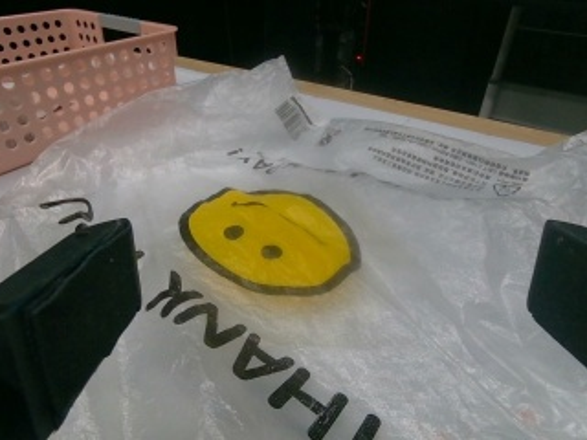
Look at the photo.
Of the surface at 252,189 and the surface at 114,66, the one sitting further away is the surface at 114,66.
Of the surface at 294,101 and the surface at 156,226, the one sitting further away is the surface at 294,101.
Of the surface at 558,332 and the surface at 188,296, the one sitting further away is the surface at 188,296.
